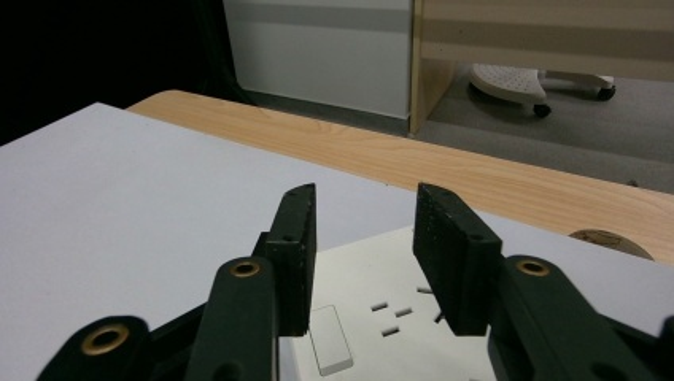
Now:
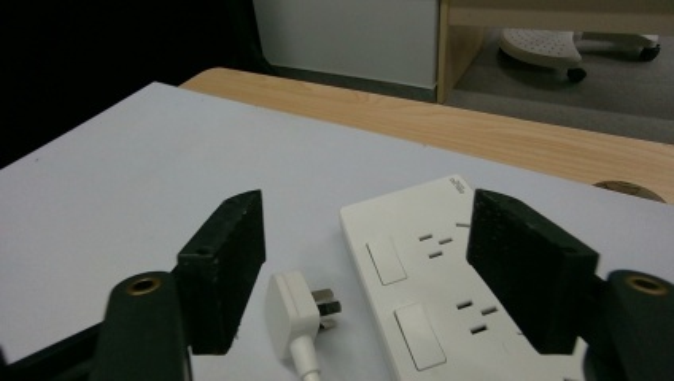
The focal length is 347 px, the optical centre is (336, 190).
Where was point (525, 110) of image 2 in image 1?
[495, 142]
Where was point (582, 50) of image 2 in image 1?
[546, 87]
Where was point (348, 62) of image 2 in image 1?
[323, 90]
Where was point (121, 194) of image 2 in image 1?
[24, 235]
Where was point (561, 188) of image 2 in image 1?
[539, 239]
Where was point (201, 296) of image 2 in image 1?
on the gripper
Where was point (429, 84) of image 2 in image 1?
[403, 115]
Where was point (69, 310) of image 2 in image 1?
out of view
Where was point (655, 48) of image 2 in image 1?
[611, 89]
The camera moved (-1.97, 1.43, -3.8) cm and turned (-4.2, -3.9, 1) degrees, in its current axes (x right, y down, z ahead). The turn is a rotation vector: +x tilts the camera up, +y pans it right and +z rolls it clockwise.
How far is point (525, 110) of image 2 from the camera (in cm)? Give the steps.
Same point in image 1: (495, 142)
Lens distortion: small
With the camera's turn undone = (495, 142) rotated by (4.2, 3.9, -1) degrees = (526, 110)
Shift in x = 526 - 525 = 1 px, too small to triangulate
Estimated depth ≈ 136.8 cm
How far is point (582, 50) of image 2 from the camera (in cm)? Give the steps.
Same point in image 1: (546, 87)
Lens distortion: small
With the camera's turn undone = (546, 87) rotated by (4.2, 3.9, -1) degrees = (584, 49)
Shift in x = 584 - 582 = 2 px, too small to triangulate
Estimated depth ≈ 165.1 cm
